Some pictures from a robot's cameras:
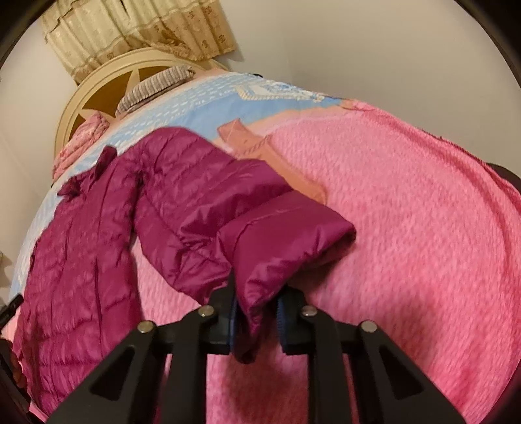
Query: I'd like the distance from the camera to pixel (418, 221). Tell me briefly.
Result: Pixel (418, 221) appears at a camera distance of 127 mm.
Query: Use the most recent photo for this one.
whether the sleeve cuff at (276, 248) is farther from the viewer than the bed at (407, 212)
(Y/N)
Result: N.
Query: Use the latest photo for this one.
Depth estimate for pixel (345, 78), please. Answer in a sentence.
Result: Relative to the camera, pixel (345, 78) sits at a depth of 959 mm.
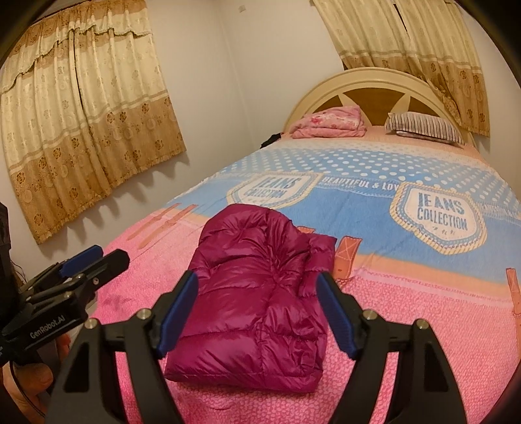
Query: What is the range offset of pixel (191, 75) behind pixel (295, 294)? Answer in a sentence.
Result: The depth of pixel (191, 75) exceeds that of pixel (295, 294) by 1243 mm.
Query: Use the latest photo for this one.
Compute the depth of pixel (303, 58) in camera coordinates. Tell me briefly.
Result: From the lens, pixel (303, 58) is about 1387 mm away.
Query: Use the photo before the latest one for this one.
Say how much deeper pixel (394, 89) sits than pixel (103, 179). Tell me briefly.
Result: The extra depth of pixel (394, 89) over pixel (103, 179) is 380 mm.
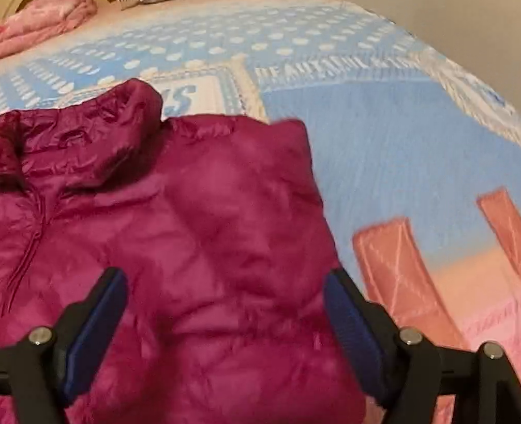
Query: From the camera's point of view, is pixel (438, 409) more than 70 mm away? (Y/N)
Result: Y.
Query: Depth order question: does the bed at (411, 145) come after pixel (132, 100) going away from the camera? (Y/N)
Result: Y.
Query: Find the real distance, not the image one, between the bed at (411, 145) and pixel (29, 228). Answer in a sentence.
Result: Measured point to point, the bed at (411, 145) and pixel (29, 228) are 340 mm apart.
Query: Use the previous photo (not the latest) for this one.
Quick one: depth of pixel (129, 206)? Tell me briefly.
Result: The camera sees pixel (129, 206) at a depth of 1352 mm.
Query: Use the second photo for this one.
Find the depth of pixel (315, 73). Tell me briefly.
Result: Pixel (315, 73) appears at a camera distance of 1412 mm.
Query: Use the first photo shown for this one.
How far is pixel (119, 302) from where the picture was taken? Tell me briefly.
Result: From the lens, pixel (119, 302) is about 139 mm away.
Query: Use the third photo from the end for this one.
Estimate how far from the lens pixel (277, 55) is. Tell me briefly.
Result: The scene depth at pixel (277, 55) is 1373 mm.
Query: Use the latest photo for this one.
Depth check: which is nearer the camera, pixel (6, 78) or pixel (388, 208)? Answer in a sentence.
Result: Comparing how far pixel (6, 78) and pixel (388, 208) are from the camera, the nearer is pixel (388, 208).
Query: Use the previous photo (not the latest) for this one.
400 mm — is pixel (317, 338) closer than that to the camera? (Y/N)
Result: Y.
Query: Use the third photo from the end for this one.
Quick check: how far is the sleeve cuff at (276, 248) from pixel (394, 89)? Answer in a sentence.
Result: Measured point to point, the sleeve cuff at (276, 248) and pixel (394, 89) are 1152 mm apart.
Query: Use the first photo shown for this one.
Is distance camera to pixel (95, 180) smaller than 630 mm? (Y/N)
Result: Y.
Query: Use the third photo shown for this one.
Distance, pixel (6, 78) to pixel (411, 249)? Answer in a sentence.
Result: The real-world distance between pixel (6, 78) and pixel (411, 249) is approximately 933 mm.
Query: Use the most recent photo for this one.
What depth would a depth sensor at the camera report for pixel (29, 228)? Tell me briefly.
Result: Along the camera's viewing axis, pixel (29, 228) is 199 mm out.
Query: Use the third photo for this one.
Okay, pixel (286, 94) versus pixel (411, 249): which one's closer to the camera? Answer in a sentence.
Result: Comparing pixel (286, 94) with pixel (411, 249), the nearer to the camera is pixel (411, 249).
